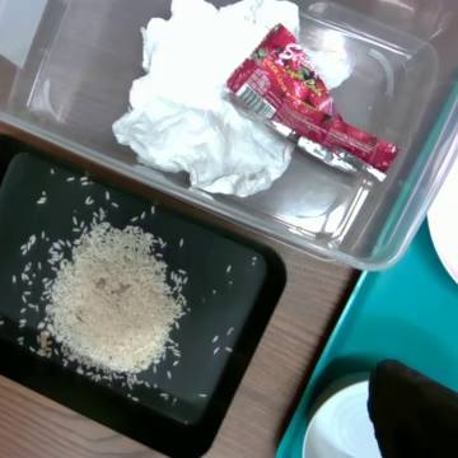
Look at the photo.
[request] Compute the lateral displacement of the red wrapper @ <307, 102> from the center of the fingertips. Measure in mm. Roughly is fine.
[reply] Right 101 mm.
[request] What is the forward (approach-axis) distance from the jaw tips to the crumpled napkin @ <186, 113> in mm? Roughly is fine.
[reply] 268 mm.
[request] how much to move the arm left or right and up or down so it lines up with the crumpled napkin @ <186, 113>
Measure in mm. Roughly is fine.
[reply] Right 10 mm and up 10 mm.
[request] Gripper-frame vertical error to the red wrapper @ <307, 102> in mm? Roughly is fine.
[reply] Up 22 mm.
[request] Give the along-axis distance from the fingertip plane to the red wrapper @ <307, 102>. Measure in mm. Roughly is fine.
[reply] 254 mm.
